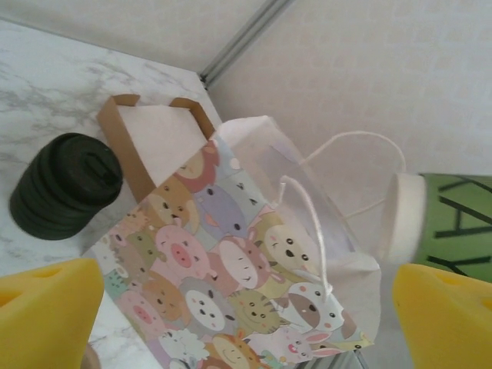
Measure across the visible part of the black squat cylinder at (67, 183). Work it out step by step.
Actual size ≈ 13.4 cm
Edges: (19, 226), (108, 147)
Size in the image = √((108 − 19)² + (226 − 147)²) = 119 px
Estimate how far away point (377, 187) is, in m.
0.651
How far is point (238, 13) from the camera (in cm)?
71.4
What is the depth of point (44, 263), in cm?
34.3
